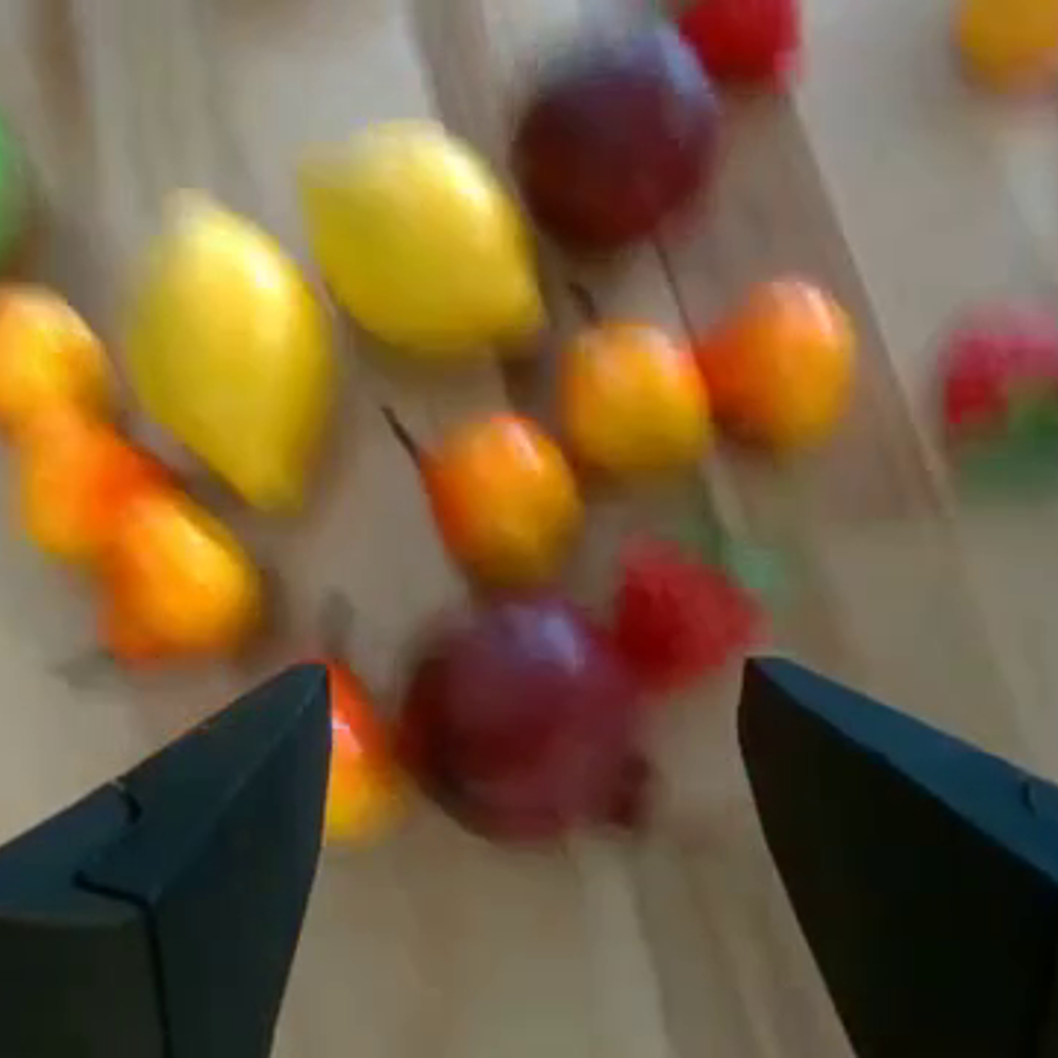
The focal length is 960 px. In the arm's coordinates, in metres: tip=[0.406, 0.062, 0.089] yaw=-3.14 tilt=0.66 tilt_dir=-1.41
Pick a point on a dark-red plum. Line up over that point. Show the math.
Dark-red plum: pixel (521, 715)
Where the gripper would land: (567, 735)
Gap right in the image ≈ -0.008 m
Gap up in the image ≈ 0.003 m
Image right, in the arm's axes = (cos(yaw), sin(yaw)) = (cos(-3.14), sin(-3.14)) = (-1.000, -0.002)
Image up, in the arm's axes = (-sin(yaw), cos(yaw)) = (0.002, -1.000)
Move = gap right × image right + gap up × image up = -0.008 × (-1.000, -0.002) + 0.003 × (0.002, -1.000) = (0.008, -0.003) m
Target = tip + move = (0.406, 0.062) + (0.008, -0.003) = (0.414, 0.059) m
Distance to move = √(0.008² + (-0.003)²) = 0.009 m
Lined up already (within 0.02 m)? 0.009 < 0.02, so yes
